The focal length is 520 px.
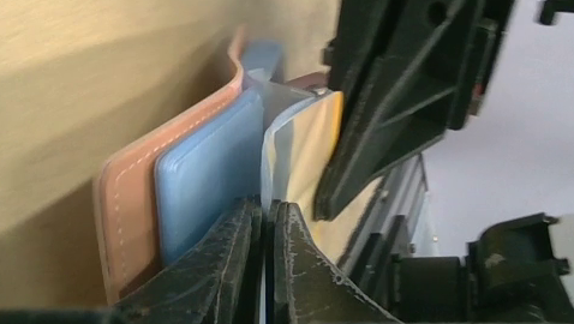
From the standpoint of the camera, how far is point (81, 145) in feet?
0.527

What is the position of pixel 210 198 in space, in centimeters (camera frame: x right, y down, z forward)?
(-2.0, 0.9, 13.7)

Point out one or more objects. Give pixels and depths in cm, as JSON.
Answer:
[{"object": "pale card", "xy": [310, 139], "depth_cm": 16.8}, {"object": "card holder", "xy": [198, 173], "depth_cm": 13.0}]

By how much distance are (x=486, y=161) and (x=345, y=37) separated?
55.9cm

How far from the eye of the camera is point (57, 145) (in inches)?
5.98

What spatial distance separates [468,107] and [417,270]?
0.866 ft

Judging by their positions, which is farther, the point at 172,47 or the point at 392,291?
the point at 392,291

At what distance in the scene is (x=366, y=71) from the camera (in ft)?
0.629

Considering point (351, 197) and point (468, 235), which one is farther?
point (468, 235)

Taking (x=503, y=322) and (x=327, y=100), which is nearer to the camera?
(x=327, y=100)

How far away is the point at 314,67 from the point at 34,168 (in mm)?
248

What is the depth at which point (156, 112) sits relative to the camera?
0.197 meters

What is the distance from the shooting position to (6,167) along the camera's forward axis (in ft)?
0.447

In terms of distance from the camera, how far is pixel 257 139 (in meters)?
0.155

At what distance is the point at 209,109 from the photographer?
142 millimetres

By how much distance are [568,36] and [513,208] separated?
23.5 centimetres

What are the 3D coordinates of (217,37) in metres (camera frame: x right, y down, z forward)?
(-0.033, -0.059, 0.244)

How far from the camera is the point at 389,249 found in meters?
0.478
